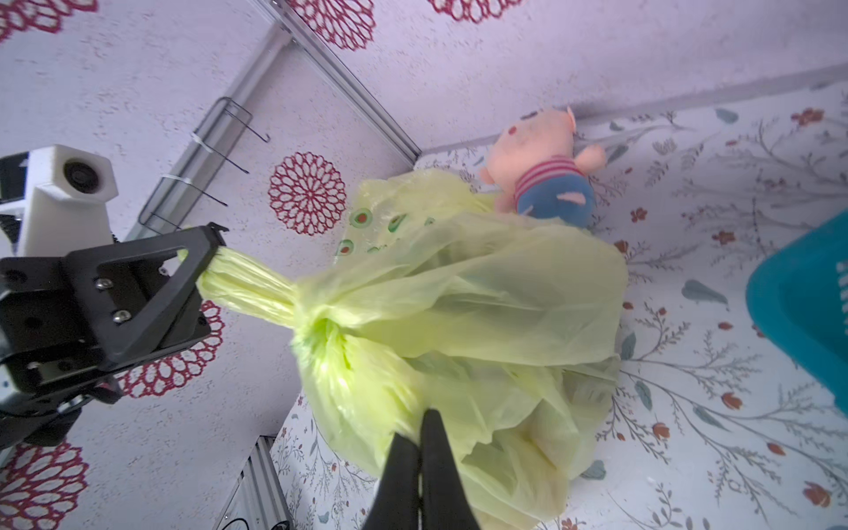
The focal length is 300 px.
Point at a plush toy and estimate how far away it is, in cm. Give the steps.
Location: (534, 166)
Endpoints: (489, 150), (594, 171)
Apparent size = sqrt((594 - 489)^2 + (171 - 150)^2) = 107 px
True size ≈ 13.1 cm
Distance from the camera = focal length * true size / apparent size = 300 * 13.1 / 107 = 36.7 cm
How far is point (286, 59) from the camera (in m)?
0.599
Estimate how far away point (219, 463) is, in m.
0.631
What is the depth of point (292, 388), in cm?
70.5
